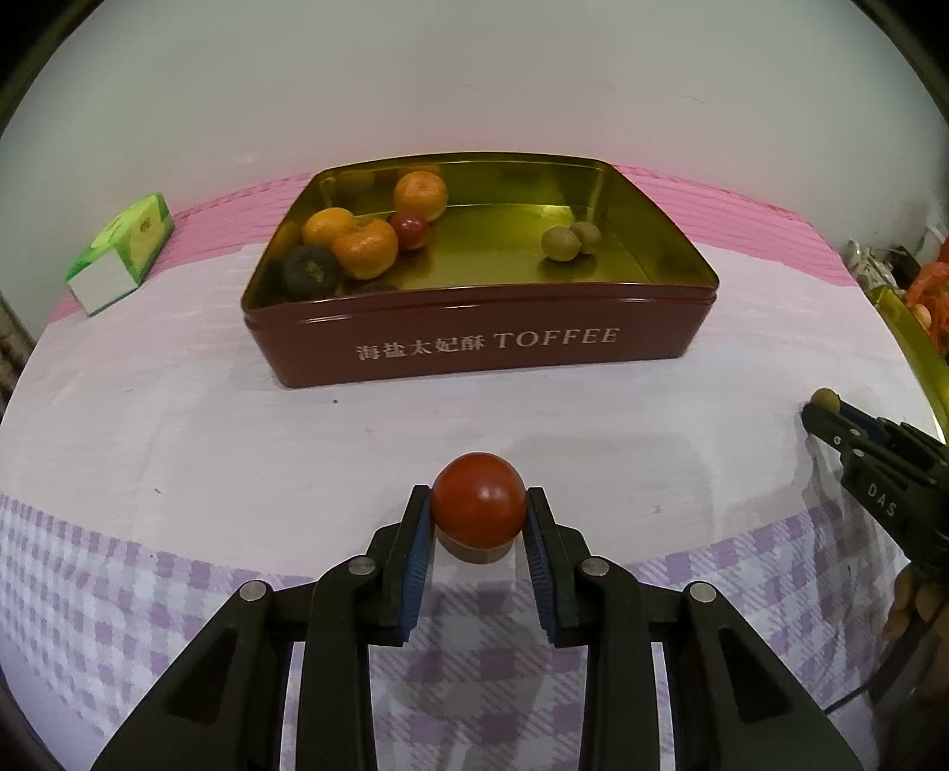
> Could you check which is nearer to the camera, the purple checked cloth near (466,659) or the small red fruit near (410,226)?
purple checked cloth
